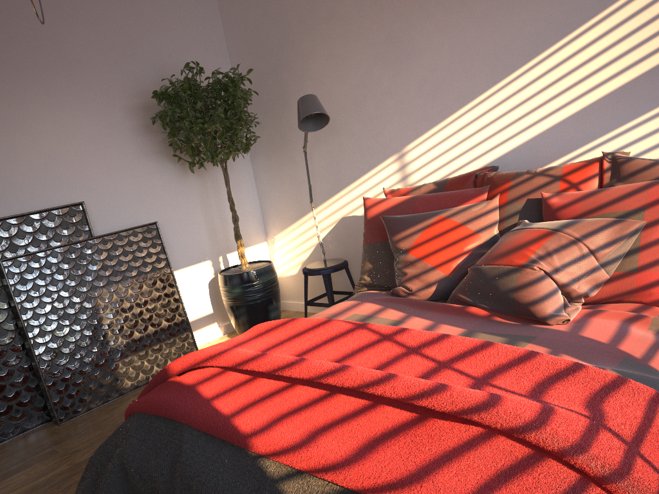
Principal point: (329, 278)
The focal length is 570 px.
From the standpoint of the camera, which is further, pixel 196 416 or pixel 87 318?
pixel 87 318

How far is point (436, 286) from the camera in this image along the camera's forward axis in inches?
106

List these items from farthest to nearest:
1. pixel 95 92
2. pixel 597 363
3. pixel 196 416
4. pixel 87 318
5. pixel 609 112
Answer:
pixel 95 92, pixel 87 318, pixel 609 112, pixel 196 416, pixel 597 363

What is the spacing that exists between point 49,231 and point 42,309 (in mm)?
492

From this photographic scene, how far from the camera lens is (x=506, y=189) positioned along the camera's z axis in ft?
9.67

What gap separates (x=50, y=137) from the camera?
11.7 ft

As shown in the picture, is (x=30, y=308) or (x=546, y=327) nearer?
(x=546, y=327)

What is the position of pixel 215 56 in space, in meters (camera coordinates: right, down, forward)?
(-0.89, -1.73, 4.45)

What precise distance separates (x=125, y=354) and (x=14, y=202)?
1.14 m

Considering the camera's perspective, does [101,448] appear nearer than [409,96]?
Yes

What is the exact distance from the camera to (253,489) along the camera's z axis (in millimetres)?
1656

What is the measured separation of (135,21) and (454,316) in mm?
3121

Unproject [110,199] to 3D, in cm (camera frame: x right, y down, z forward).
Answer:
(-148, -53, 385)

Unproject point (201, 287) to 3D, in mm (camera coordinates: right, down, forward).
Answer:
(-987, 68, 4402)

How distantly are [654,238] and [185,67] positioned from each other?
3.07 metres

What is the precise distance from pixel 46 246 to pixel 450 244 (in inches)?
95.3

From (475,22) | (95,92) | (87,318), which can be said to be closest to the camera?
(475,22)

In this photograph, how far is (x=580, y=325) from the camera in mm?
2062

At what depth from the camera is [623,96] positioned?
2.77 metres

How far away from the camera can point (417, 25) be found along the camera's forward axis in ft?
11.1

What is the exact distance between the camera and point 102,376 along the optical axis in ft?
11.7

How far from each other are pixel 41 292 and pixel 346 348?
2217mm

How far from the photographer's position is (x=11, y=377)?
3312 mm
